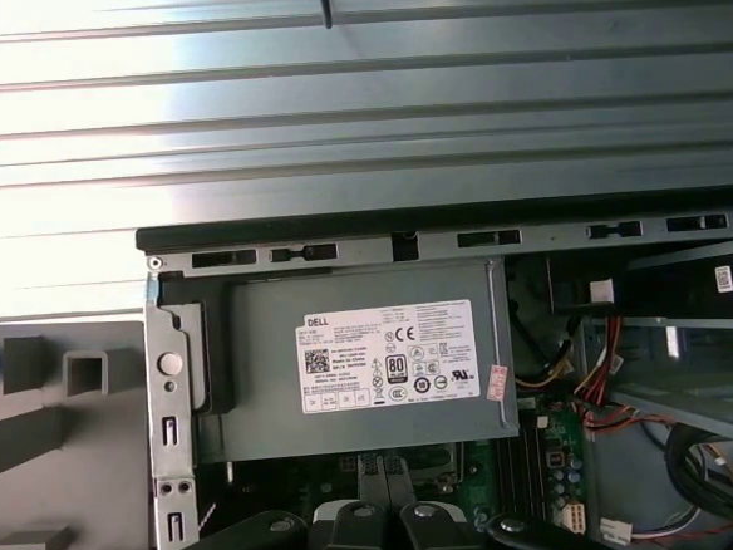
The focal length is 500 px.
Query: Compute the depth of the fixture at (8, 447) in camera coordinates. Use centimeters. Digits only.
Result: 29.2
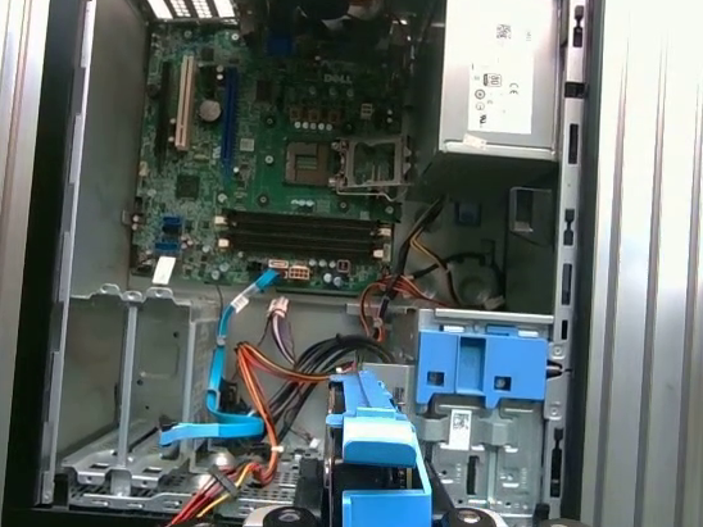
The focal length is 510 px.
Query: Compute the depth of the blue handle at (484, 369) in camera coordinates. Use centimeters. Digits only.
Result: 31.8
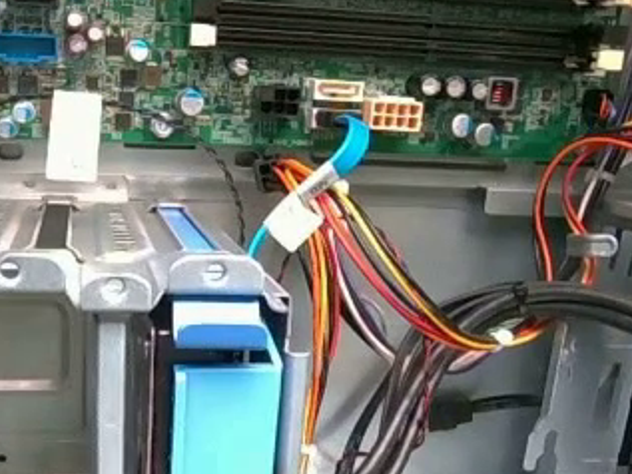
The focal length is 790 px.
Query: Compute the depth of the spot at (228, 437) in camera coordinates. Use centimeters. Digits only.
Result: 14.8
